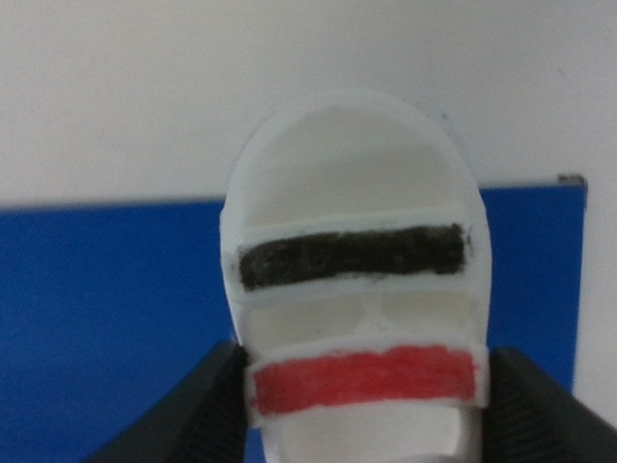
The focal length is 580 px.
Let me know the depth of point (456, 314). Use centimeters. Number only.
11.2
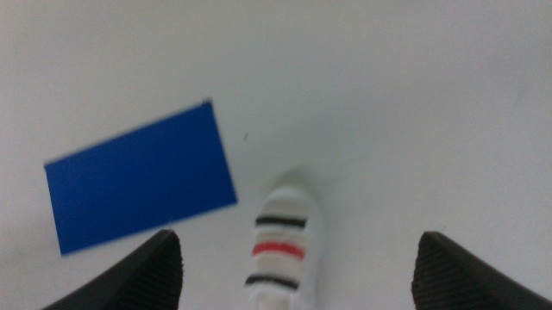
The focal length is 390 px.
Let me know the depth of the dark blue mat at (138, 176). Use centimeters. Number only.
37.4
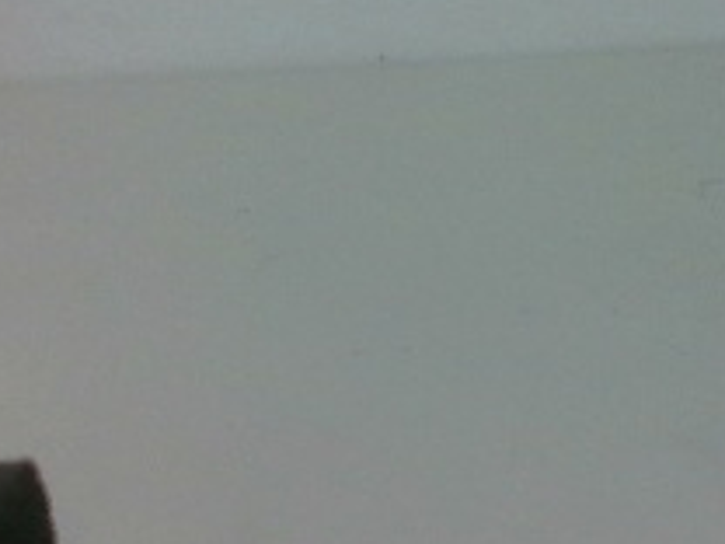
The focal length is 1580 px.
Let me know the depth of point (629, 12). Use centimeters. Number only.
62.1
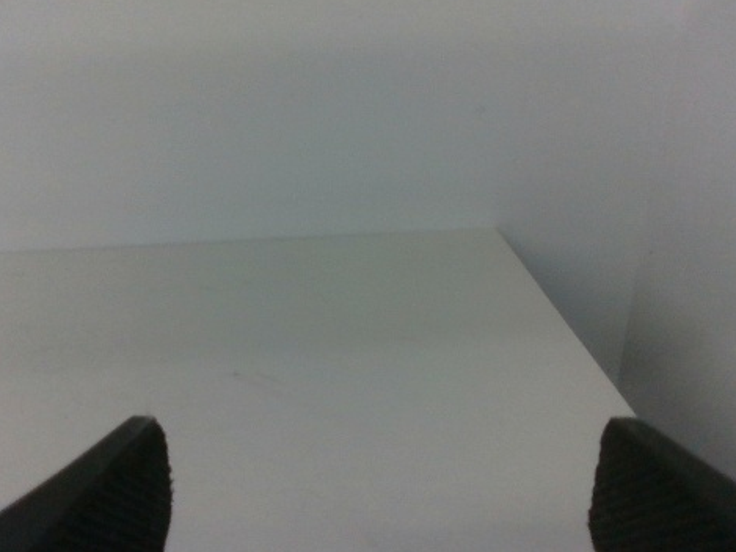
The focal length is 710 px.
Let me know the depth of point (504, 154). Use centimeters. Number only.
65.4
